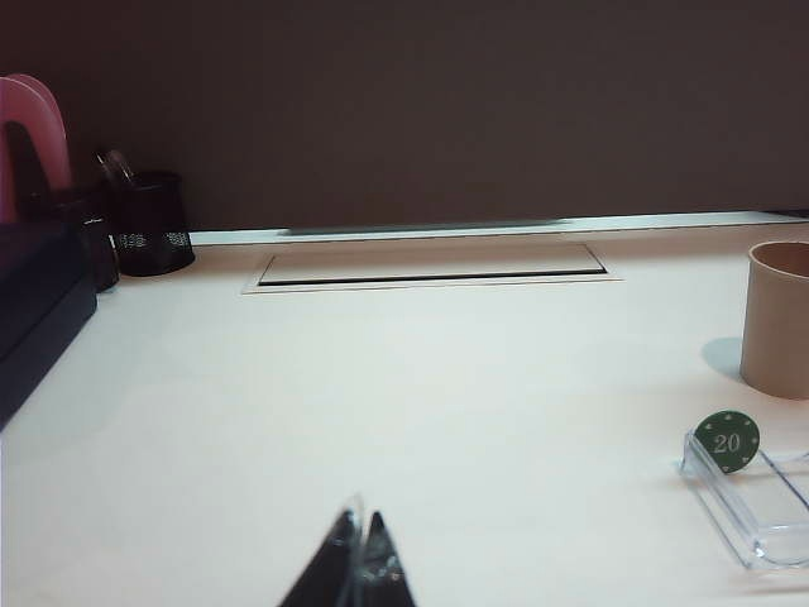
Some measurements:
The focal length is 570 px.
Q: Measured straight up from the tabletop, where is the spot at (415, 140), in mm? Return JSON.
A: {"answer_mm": 123}
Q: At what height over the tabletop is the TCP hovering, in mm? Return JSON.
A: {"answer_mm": 163}
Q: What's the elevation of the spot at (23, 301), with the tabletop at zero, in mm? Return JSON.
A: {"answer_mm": 65}
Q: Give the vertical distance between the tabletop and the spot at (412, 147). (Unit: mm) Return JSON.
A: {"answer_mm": 116}
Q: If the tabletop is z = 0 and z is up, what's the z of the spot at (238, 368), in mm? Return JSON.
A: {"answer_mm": 0}
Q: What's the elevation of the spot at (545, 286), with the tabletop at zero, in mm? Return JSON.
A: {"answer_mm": 0}
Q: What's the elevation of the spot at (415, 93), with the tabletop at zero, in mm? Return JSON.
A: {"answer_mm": 175}
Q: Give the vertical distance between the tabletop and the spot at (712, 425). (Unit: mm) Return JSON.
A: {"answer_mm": 33}
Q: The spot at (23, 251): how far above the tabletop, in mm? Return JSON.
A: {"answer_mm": 94}
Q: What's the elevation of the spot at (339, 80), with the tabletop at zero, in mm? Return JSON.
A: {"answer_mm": 191}
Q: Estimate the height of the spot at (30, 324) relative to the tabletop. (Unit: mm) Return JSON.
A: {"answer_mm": 46}
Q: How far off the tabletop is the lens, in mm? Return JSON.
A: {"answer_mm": 238}
